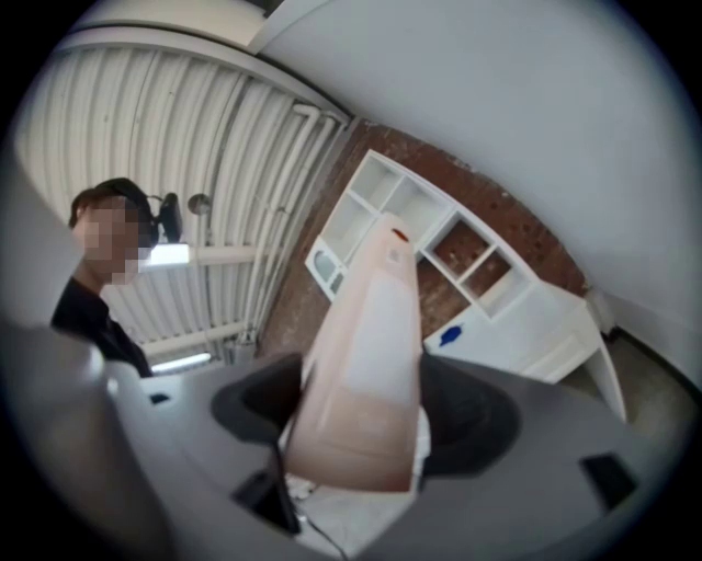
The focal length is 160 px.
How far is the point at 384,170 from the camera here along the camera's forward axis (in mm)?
1046

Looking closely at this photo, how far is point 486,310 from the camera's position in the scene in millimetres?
690

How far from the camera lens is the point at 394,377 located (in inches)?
3.06

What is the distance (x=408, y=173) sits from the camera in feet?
2.521

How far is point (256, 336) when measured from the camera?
3089mm

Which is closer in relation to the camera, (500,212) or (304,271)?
(500,212)

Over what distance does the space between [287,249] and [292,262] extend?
7.72 inches

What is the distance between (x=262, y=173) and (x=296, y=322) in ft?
6.175

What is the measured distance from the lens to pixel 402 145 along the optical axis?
1.040 m

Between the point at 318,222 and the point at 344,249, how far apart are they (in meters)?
0.605

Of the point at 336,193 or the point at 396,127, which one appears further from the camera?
the point at 336,193

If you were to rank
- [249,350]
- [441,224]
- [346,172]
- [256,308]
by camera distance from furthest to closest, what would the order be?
[249,350] > [256,308] > [346,172] > [441,224]

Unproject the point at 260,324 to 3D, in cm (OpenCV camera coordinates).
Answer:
(-174.6, 88.5, 277.9)

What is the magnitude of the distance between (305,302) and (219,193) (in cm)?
155.3

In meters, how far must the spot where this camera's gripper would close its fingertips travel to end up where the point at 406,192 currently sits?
1.030

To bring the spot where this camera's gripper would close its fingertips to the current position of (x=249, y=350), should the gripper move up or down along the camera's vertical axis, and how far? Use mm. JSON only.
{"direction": "down", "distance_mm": 1677}

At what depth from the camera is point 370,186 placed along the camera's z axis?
1105 millimetres

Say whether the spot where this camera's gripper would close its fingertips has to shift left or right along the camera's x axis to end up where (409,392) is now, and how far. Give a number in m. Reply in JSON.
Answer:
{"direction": "right", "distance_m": 0.036}

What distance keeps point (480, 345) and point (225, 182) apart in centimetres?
243.8

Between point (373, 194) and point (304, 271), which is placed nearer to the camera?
point (373, 194)

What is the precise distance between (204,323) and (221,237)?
1.948 m

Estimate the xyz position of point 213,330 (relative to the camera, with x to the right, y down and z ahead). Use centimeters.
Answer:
(-271.9, 102.3, 254.5)

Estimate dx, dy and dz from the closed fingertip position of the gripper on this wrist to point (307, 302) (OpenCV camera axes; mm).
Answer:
(-563, 259, 1856)

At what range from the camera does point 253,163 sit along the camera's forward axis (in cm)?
129.2

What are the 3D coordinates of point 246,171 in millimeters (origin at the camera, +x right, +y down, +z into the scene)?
(-1094, -1075, 1331)

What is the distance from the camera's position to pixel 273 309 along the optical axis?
262.2 cm

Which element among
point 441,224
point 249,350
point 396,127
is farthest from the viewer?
point 249,350
